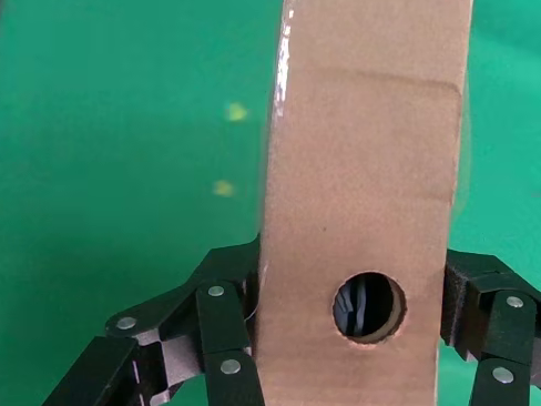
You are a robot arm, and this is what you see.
Between the point at (215, 338) and the cardboard box at (361, 204), the nearer to the camera turns out to be the point at (215, 338).
In camera coordinates, the point at (211, 144) has a depth of 38.5 centimeters.
Looking through the camera, the point at (118, 361) is about 9.6 centimeters away.
Between the point at (2, 9) and the point at (406, 244), the one more in the foreground is the point at (406, 244).
From the viewpoint of this photo, the point at (63, 27) is 38.3 centimeters away.
The point at (216, 276) appears at a camera distance of 12.7 centimeters.
